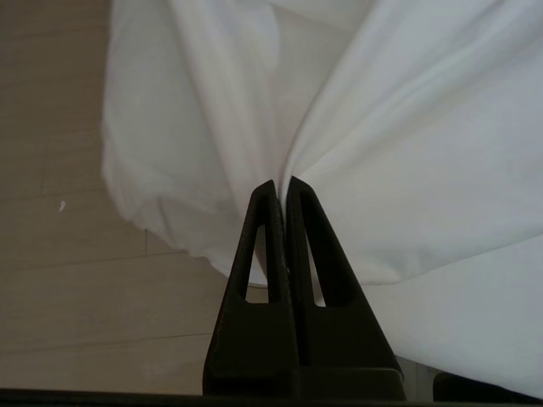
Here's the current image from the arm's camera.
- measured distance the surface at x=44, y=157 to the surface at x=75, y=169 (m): 0.105
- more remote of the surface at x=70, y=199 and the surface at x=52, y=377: surface at x=70, y=199
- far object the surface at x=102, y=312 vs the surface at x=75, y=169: surface at x=75, y=169
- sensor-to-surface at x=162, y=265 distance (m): 0.875
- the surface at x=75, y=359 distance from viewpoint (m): 0.800
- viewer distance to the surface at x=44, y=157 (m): 0.985
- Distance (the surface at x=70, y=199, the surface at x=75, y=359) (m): 0.400
